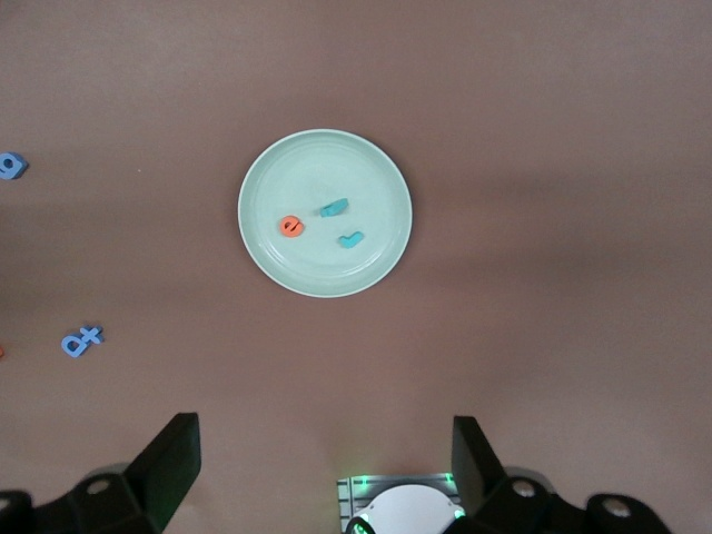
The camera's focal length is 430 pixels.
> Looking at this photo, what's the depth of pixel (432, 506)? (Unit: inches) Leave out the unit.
25.3
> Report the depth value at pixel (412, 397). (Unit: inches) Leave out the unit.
24.2
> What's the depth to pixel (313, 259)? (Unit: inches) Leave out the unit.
20.9
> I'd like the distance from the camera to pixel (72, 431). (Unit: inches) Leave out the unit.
25.3
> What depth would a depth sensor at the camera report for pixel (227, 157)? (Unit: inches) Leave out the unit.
19.3
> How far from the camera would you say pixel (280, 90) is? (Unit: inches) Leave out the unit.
18.2
